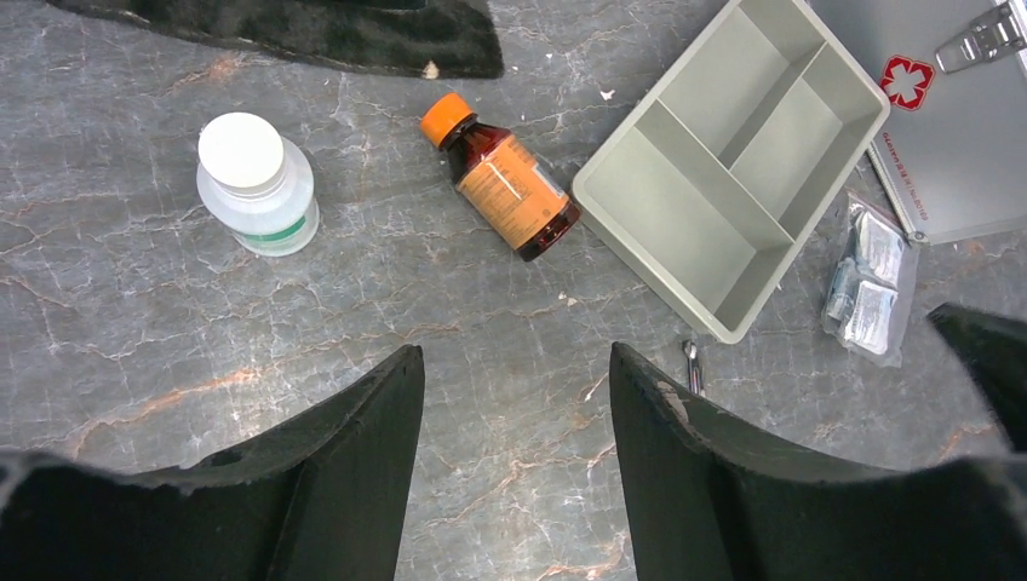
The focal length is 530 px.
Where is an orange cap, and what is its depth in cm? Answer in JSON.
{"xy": [451, 109], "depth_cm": 28.2}
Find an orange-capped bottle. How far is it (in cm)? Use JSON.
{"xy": [500, 178], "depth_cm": 27.9}
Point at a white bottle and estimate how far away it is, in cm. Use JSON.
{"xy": [254, 176], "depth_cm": 19.1}
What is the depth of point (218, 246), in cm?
27.4
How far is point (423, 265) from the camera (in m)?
0.304
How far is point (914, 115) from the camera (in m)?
0.372
